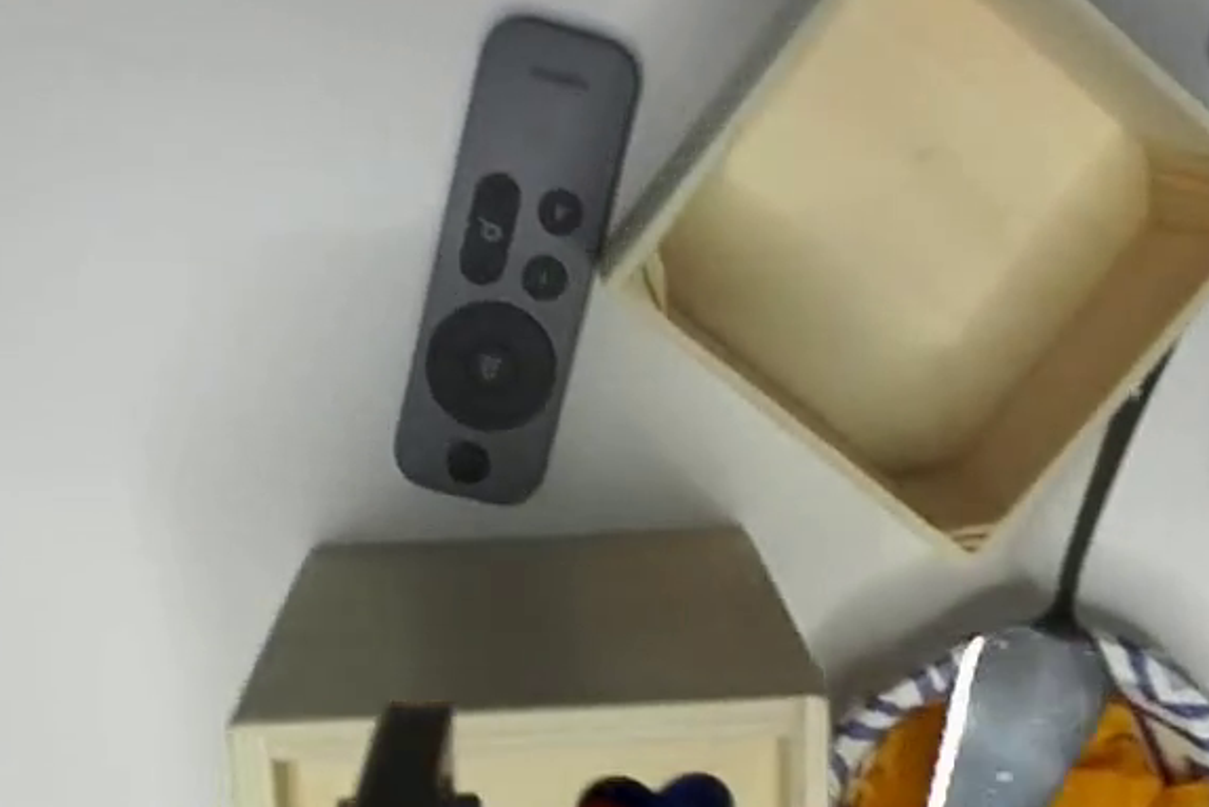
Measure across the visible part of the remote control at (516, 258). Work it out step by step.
Actual size ≈ 14.0 cm
Edge pixels: (463, 496), (569, 28)
Size in pixels = √((569 - 463)² + (496 - 28)²) = 480 px
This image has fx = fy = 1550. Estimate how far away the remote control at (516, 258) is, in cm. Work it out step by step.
Depth = focal length · actual size / size in pixels = 1550 · 14.0 / 480 = 45.2 cm
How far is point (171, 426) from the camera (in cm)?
47.5
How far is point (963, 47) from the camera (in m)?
0.446
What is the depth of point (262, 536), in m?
0.486
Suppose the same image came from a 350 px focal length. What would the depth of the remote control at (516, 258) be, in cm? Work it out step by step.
Depth = focal length · actual size / size in pixels = 350 · 14.0 / 480 = 10.2 cm
